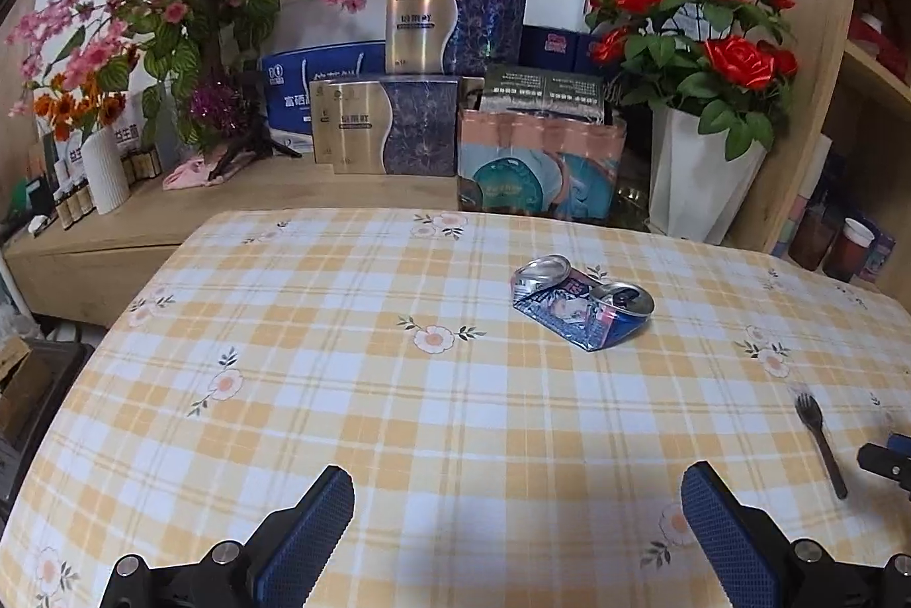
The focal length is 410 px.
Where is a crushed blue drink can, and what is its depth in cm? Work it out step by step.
Pixel: (582, 307)
Edges: (511, 279), (641, 330)
Size in pixels = sqrt((641 - 511)^2 + (330 - 279)^2) = 140 px
Actual size ≈ 11.8 cm
Depth = focal length * actual size / size in pixels = 410 * 11.8 / 140 = 34.6 cm
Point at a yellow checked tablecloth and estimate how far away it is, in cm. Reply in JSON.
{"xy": [386, 413], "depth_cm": 25.3}
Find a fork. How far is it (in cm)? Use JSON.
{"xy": [822, 444], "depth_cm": 26.6}
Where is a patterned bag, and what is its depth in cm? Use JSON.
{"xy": [541, 165], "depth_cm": 44.4}
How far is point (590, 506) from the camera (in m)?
0.223
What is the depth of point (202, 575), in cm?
5.3
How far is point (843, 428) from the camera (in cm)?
28.3
